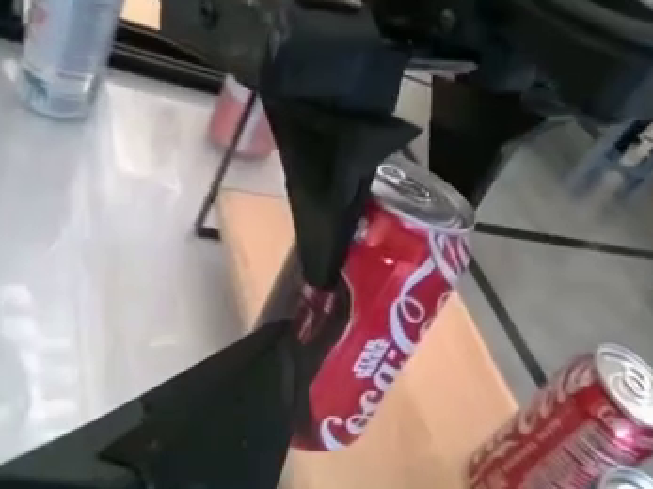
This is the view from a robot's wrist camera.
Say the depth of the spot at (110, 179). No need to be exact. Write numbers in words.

fifty-one centimetres

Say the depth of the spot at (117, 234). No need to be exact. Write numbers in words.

forty-seven centimetres

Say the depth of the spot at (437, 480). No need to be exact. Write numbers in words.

thirty-seven centimetres

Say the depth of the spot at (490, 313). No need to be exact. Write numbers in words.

two hundred six centimetres

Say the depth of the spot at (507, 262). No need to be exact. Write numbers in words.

two hundred thirty-seven centimetres

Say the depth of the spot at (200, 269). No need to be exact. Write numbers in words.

forty-eight centimetres

